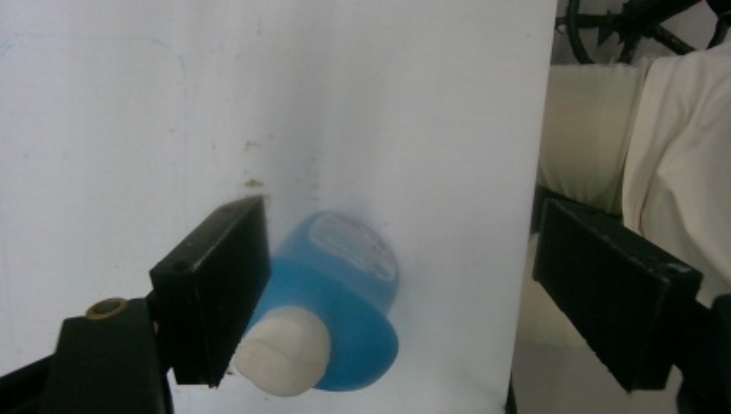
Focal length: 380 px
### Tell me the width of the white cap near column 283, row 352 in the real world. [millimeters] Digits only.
32

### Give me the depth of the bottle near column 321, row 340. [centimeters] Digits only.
14.6

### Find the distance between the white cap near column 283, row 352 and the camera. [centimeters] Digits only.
13.6

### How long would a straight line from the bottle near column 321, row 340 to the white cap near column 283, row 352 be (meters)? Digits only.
0.016

